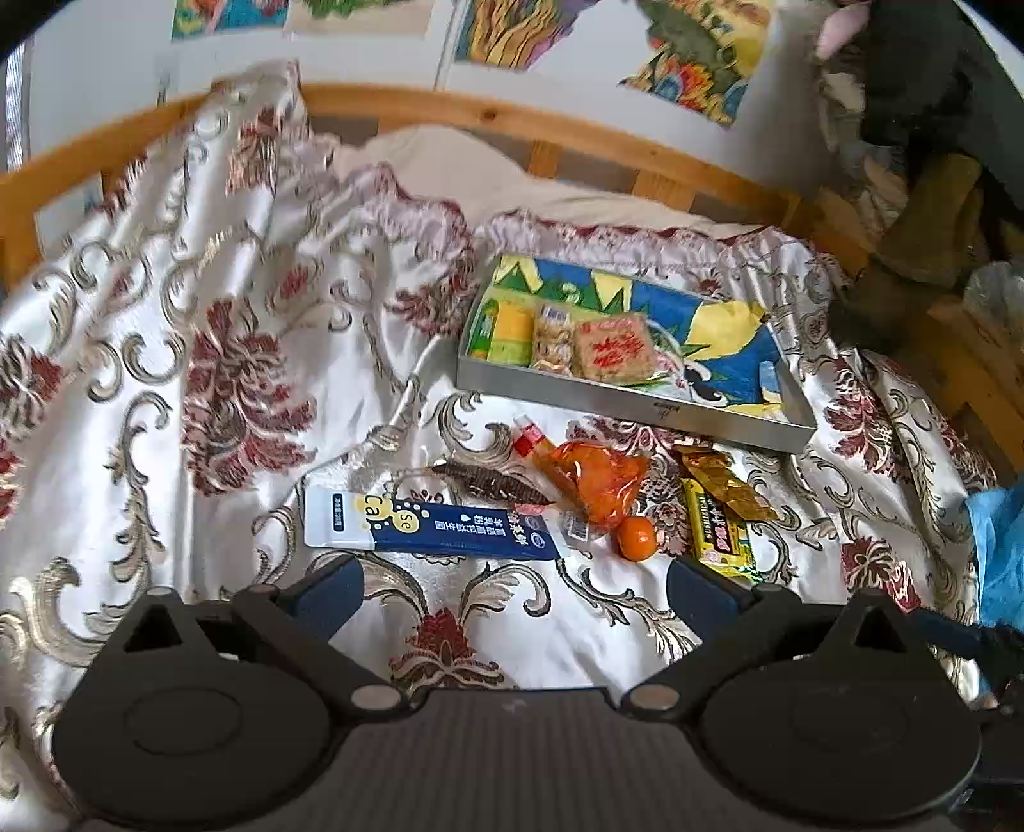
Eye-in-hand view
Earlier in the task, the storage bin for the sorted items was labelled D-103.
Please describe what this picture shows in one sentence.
A dark gripper faces a bed with a shiny floral cover, where assorted packaged snacks lie beside and inside a shallow open box, with colourful pictures on the wall behind.
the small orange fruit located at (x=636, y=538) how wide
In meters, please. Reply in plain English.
Just about 0.031 meters.
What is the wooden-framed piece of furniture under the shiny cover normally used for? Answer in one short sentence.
It is normally used for sleeping or resting.
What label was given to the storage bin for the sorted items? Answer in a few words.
It was D-103.
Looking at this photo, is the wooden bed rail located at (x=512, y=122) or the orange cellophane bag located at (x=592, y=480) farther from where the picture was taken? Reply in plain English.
That would be the wooden bed rail.
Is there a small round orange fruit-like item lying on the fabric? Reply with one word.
Yes
